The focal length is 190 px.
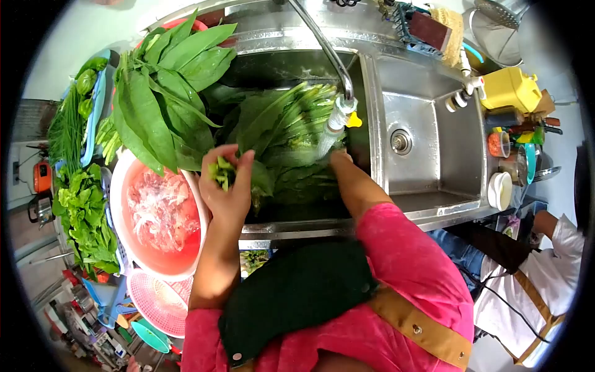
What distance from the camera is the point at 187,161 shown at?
0.896ft

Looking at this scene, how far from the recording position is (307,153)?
0.663m

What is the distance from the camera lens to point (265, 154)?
63.8cm

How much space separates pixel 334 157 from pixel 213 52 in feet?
1.439

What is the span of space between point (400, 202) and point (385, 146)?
0.396 m

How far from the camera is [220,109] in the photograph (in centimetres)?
55.2

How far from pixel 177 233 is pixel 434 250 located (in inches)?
19.14

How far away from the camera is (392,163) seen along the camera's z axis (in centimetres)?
72.6

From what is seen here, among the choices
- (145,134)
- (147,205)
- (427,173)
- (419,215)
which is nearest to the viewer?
(145,134)

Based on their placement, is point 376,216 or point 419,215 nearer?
point 376,216

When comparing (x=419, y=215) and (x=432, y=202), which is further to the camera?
(x=432, y=202)

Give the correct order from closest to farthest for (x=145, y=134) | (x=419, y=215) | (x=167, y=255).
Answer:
(x=145, y=134), (x=167, y=255), (x=419, y=215)

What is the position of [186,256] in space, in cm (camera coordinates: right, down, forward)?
(-26.4, 15.6, 36.9)

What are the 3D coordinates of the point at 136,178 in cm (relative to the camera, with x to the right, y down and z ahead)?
(-39.8, -2.6, 33.5)

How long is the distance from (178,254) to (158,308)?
0.484 m

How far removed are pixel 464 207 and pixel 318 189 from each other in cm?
54.1

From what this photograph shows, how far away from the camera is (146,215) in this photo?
33.7cm

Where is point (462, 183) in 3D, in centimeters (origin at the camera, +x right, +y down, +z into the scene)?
(76.9, -2.6, 65.8)

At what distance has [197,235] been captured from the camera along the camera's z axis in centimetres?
36.6

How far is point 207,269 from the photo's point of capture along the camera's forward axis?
261mm

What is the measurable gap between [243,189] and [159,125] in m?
0.180

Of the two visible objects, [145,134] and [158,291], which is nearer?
[145,134]

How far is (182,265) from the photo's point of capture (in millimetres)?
373
